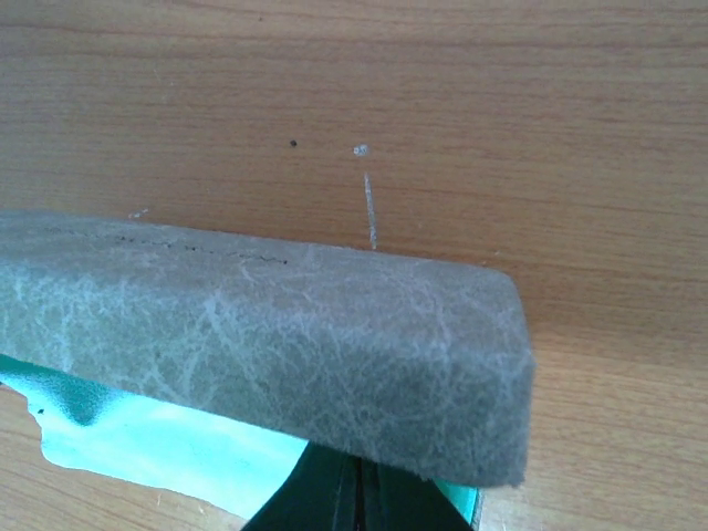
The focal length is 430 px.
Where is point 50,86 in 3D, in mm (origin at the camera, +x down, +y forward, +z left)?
(-72, 174, 123)

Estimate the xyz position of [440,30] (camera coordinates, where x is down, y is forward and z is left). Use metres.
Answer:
(-0.069, 0.127, -0.026)

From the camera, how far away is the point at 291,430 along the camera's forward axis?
0.202 ft

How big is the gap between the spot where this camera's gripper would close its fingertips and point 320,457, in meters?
0.031

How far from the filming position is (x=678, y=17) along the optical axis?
0.109m

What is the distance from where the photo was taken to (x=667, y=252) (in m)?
0.113

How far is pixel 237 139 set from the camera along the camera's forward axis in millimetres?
149

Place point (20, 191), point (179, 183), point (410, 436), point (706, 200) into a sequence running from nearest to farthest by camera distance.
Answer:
point (410, 436), point (706, 200), point (179, 183), point (20, 191)

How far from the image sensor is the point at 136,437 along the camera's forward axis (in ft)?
0.441

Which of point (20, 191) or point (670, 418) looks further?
point (20, 191)

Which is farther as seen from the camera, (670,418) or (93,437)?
(93,437)

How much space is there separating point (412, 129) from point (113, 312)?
97mm

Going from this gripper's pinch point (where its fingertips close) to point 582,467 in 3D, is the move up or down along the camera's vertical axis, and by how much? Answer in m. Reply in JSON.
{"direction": "down", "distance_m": 0.025}

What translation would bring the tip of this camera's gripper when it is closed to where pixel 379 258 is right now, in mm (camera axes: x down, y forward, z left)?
(-34, 24, -6)

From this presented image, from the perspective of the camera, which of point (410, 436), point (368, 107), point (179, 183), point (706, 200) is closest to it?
point (410, 436)

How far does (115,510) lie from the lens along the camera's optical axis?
0.574 ft

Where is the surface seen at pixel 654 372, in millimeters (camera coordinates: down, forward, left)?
(29, 115, -81)

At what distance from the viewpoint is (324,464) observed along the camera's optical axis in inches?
2.49

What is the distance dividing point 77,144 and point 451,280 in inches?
6.31

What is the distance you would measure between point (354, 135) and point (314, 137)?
1.4 cm

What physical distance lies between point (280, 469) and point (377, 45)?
0.131 metres

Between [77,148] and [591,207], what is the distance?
0.609ft

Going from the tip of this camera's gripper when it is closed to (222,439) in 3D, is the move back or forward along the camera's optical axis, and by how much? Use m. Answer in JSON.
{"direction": "forward", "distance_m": 0.033}

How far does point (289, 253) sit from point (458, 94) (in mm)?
69

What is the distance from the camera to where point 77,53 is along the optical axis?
0.169 m

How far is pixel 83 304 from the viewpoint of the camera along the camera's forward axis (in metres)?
0.068

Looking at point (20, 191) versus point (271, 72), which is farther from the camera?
point (20, 191)
